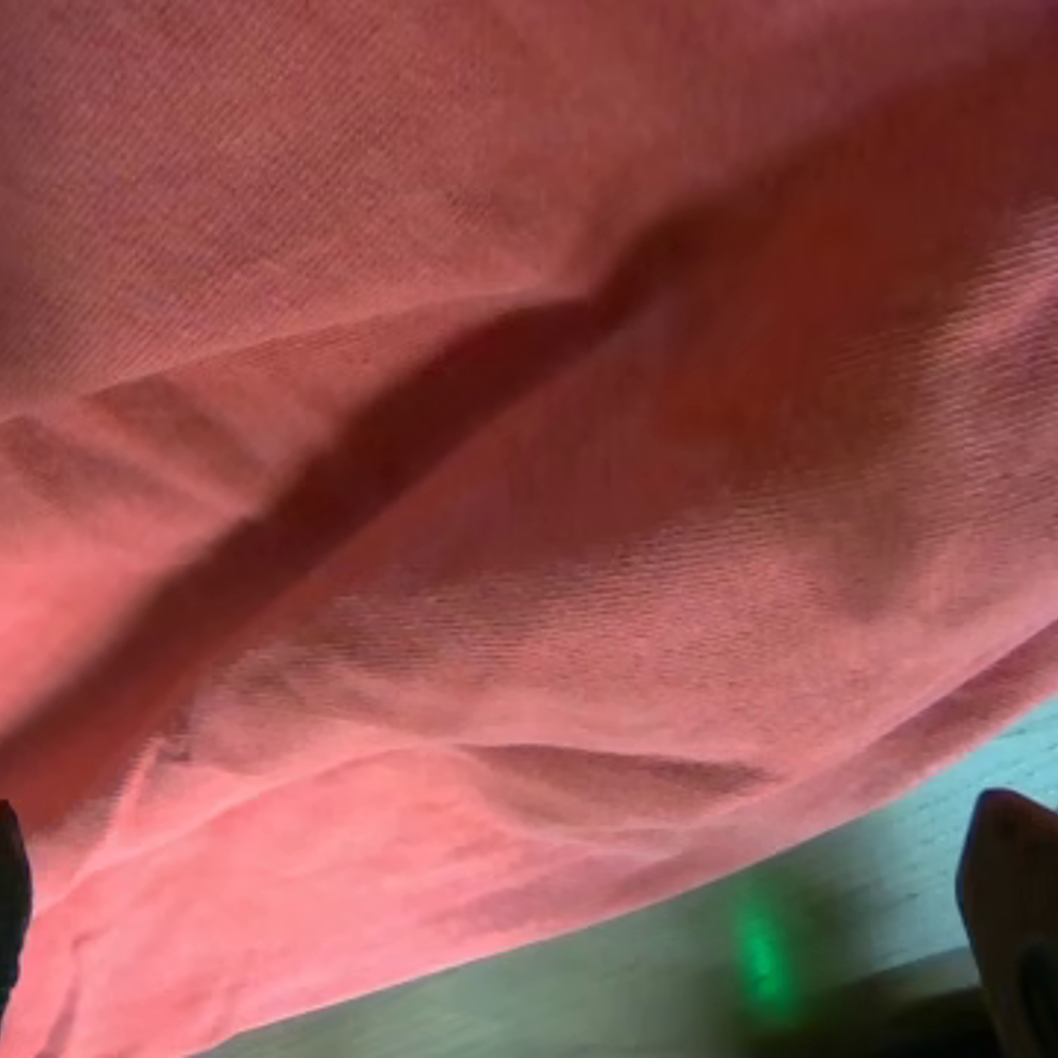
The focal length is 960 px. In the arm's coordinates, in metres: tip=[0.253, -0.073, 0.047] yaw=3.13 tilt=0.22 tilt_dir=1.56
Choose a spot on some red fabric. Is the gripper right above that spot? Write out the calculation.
Red fabric: pixel (398, 451)
Going straight down, the gripper lands at: (485, 655)
Gap right in the image ≈ -0.013 m
Gap up in the image ≈ 0.011 m
Image right, in the arm's axes = (cos(yaw), sin(yaw)) = (cos(3.13), sin(3.13)) = (-1.000, 0.012)
Image up, in the arm's axes = (-sin(yaw), cos(yaw)) = (-0.012, -1.000)
Move = gap right × image right + gap up × image up = -0.013 × (-1.000, 0.012) + 0.011 × (-0.012, -1.000) = (0.013, -0.011) m
Goal = tip + move = (0.253, -0.073) + (0.013, -0.011) = (0.266, -0.084) m
Length of the move = √(0.013² + (-0.011)²) = 0.017 m
Lined up (within 0.02 m)? 0.017 < 0.02, so yes
